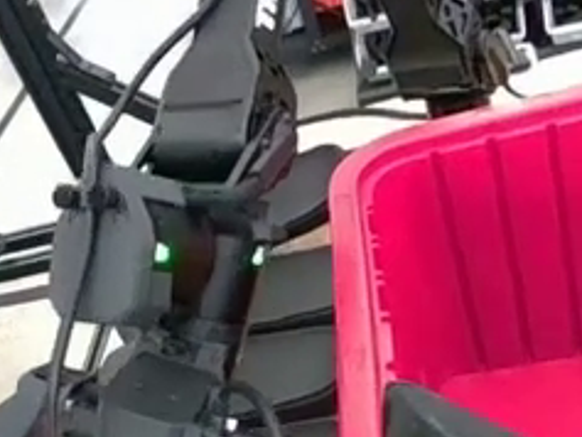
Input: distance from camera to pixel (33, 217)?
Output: 118.9 inches
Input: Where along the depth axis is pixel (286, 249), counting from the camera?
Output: 30.0 inches
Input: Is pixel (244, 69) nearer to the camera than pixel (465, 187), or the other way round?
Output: pixel (244, 69)
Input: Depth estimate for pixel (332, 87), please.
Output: 121.5 inches
